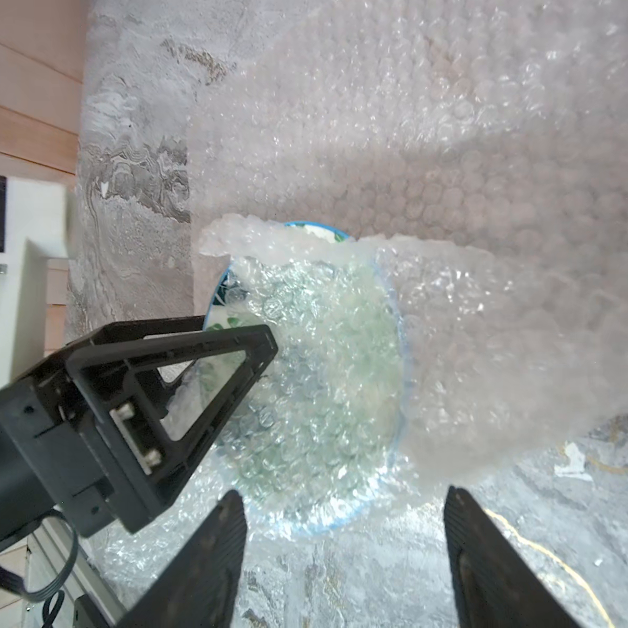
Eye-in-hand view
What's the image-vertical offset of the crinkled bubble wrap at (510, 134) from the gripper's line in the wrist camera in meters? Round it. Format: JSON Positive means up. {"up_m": 0.08}
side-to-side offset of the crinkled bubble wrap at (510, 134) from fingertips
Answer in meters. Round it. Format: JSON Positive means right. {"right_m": 0.07}
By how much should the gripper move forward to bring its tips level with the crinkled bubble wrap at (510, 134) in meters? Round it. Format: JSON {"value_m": 0.11}
